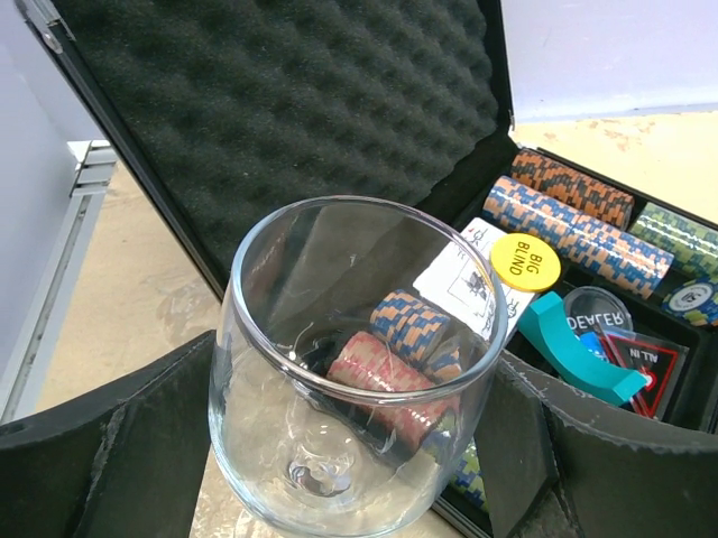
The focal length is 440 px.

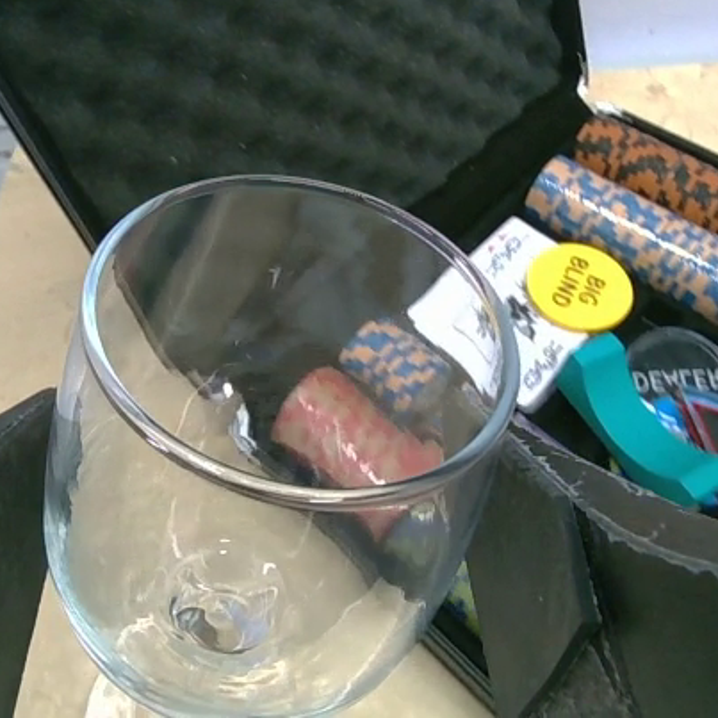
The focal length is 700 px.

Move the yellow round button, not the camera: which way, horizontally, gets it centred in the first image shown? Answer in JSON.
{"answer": "left"}
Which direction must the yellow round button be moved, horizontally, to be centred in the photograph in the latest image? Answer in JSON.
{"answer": "left"}
